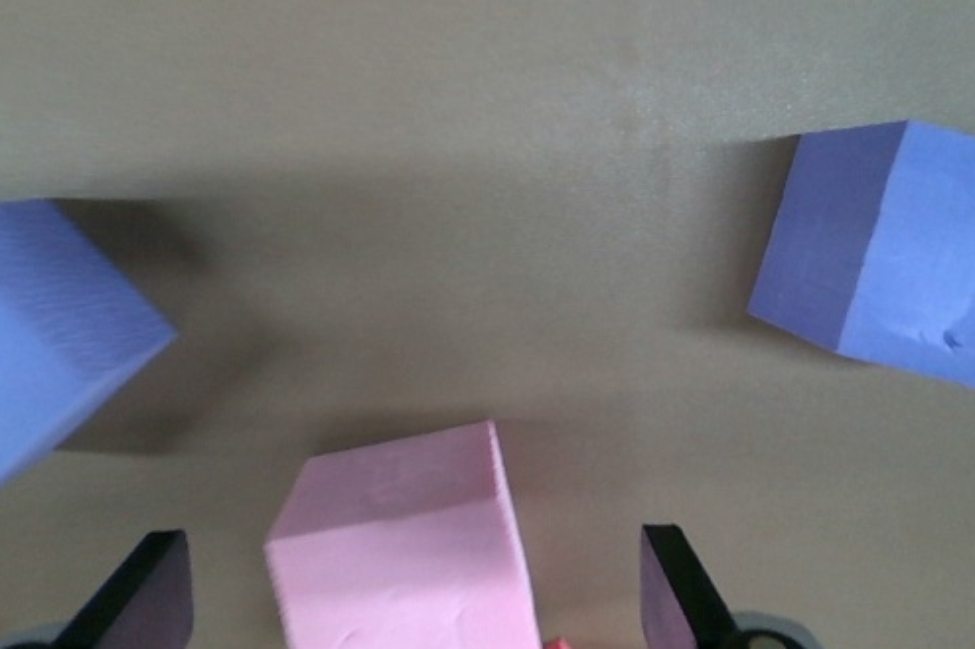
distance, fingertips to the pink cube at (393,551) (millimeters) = 33
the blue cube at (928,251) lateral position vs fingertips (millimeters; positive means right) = +124
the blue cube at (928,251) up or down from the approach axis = up
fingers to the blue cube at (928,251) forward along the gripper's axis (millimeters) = 28
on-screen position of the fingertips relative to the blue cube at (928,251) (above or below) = below
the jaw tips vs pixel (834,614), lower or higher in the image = higher
